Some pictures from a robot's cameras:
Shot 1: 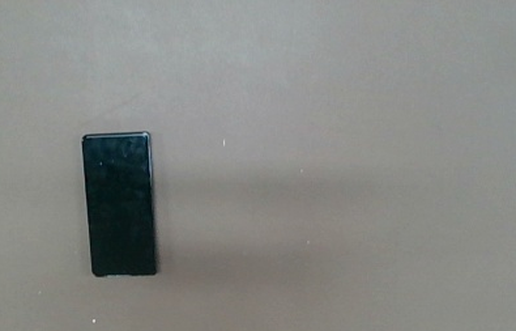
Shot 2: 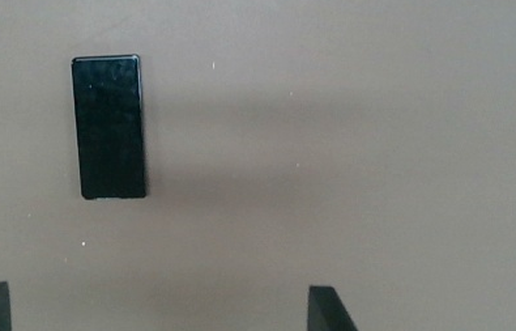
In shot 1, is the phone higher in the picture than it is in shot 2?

No.

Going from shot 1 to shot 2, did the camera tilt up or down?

Down.

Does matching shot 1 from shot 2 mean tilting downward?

No.

